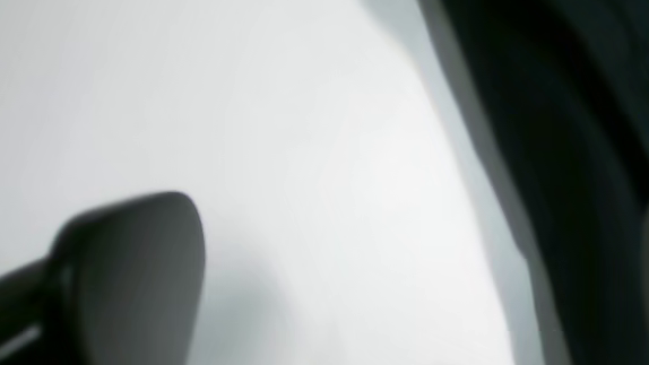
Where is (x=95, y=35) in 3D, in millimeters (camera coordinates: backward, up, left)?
(-202, 43, 66)

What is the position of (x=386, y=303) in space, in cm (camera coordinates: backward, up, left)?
(-18.6, -3.7, -1.9)

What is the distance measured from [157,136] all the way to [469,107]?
0.319 ft

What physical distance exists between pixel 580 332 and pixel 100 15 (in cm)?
17.6

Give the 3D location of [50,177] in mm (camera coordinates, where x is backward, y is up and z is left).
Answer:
(-191, 0, 76)

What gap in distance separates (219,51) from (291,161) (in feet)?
0.13

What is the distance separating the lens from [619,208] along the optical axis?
0.17m

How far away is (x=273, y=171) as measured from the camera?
195 mm

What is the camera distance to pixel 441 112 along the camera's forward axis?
0.20 metres

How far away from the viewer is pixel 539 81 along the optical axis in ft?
0.62

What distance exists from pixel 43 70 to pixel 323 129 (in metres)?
0.08

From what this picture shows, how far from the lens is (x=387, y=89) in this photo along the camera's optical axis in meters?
0.20

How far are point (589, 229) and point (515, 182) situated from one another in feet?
0.09

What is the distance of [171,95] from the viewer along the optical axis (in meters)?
0.20

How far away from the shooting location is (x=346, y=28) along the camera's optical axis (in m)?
0.21

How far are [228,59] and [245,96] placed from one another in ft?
0.04

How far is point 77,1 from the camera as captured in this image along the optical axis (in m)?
0.20

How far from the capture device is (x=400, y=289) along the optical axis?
0.19 m
